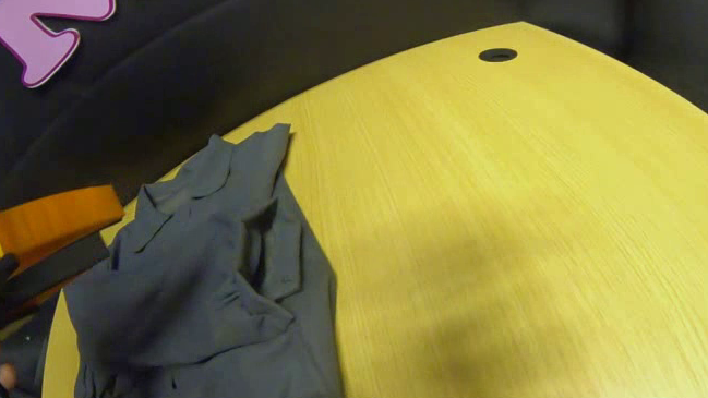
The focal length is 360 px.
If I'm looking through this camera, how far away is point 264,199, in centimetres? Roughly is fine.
About 37 centimetres
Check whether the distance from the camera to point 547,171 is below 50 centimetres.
Yes
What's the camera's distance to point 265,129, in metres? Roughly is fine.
About 0.54 metres
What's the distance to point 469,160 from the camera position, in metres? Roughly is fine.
About 0.30 metres
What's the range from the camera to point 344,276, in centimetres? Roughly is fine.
About 27 centimetres
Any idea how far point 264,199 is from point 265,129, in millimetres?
About 218 millimetres
